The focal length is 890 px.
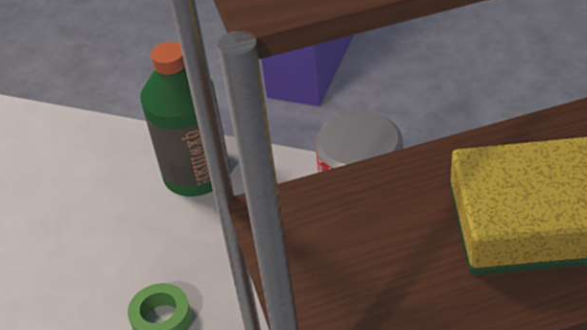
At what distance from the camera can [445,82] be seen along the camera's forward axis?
2105 millimetres

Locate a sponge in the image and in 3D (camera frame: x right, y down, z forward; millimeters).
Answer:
[560, 204], at (142, 21, 474)

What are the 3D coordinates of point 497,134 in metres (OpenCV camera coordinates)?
(0.128, -0.019, 0.561)

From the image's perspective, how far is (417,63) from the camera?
216.1 cm

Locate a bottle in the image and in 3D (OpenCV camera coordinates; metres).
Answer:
[176, 124], at (-0.106, -0.037, 0.805)

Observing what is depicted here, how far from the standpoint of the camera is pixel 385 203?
528 mm

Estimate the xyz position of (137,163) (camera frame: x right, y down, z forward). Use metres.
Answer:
(-0.160, -0.001, 0.914)

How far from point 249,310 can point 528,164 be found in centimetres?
22.5

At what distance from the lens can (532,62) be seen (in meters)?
2.13

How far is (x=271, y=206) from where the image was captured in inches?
12.65

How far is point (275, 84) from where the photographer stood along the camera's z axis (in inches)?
81.74

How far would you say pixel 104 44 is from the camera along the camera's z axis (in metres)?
2.33

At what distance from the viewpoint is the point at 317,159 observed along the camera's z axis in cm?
75.6
